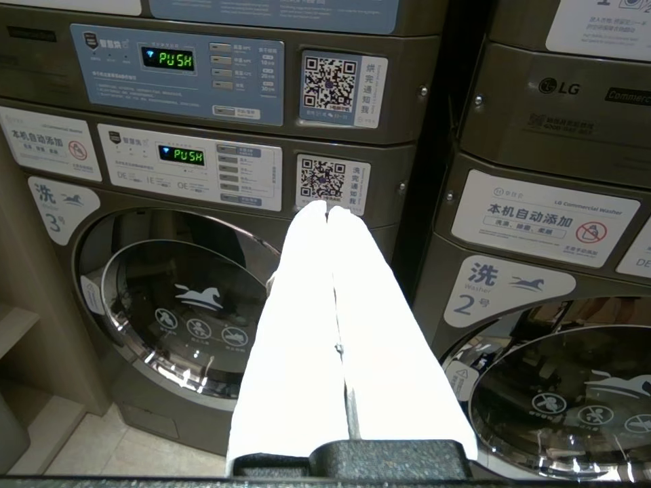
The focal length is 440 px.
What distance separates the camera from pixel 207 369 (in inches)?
37.46

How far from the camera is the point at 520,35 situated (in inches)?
18.81

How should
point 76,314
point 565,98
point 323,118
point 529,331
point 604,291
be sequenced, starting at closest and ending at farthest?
point 565,98
point 323,118
point 604,291
point 529,331
point 76,314

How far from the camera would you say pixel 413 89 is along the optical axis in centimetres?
54.2

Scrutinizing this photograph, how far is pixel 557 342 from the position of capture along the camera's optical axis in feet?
2.389

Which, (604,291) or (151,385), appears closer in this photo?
(604,291)

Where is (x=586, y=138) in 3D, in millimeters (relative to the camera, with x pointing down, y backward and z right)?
(-115, -516, 284)

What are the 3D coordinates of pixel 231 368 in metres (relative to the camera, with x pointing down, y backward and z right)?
(0.264, -0.936, -0.201)

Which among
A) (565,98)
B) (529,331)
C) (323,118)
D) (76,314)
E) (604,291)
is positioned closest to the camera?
(565,98)

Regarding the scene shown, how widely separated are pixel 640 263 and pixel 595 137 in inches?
7.61

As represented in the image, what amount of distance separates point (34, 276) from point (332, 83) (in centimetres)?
77.0

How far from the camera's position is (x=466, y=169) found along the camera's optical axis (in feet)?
1.940

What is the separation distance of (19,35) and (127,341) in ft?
2.092

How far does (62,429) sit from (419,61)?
1.329 meters

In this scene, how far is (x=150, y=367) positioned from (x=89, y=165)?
19.97 inches

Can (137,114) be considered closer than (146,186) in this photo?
Yes

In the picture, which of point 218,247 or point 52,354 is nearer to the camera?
point 218,247

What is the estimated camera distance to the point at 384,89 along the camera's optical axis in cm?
53.6

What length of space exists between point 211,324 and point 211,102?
457mm

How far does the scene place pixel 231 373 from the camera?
0.946 meters

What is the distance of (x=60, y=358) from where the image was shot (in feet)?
3.657

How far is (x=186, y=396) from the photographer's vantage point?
100.7 centimetres

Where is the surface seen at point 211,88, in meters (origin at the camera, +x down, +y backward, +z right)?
(-0.197, -0.558, -0.146)
